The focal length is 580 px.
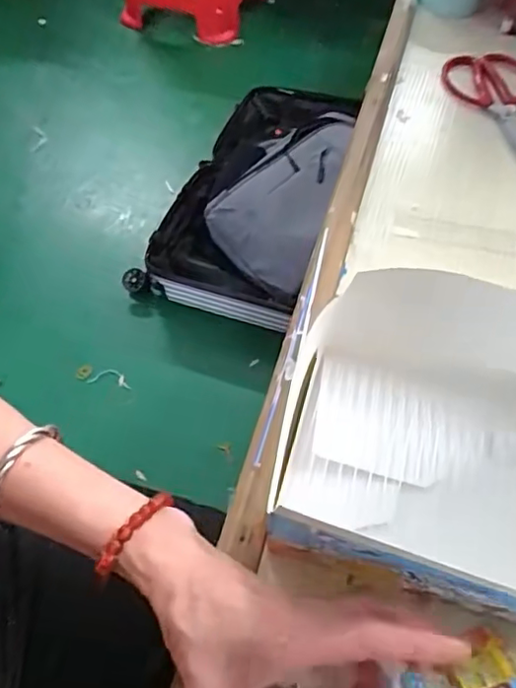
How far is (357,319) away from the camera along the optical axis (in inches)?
15.35

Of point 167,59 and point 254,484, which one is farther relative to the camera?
point 167,59

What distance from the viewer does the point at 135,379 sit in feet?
4.060

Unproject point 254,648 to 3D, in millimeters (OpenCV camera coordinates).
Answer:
(-2, 148, 293)

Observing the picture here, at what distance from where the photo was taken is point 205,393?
117.8 centimetres

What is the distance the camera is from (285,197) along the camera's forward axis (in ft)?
3.930

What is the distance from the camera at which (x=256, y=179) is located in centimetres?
120.9

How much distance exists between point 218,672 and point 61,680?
0.166 metres

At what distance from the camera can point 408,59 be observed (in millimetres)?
674

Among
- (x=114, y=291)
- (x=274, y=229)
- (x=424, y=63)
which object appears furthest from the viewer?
(x=114, y=291)

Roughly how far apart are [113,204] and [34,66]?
102.4 centimetres

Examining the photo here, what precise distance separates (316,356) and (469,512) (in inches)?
5.51

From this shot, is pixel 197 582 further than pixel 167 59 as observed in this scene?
No

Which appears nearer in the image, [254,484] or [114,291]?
[254,484]

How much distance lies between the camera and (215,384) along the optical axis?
46.46 inches

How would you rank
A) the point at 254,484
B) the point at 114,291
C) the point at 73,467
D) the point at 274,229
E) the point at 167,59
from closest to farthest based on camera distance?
1. the point at 73,467
2. the point at 254,484
3. the point at 274,229
4. the point at 114,291
5. the point at 167,59

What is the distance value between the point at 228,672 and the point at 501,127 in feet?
1.829

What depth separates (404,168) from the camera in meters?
0.566

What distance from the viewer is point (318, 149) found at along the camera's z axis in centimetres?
120.5

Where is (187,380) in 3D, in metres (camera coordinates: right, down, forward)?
(-0.143, 0.075, 1.201)

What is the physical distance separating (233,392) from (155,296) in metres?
0.285

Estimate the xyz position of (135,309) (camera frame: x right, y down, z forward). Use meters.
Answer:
(-0.269, -0.078, 1.285)

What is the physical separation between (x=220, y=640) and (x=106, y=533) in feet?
0.260
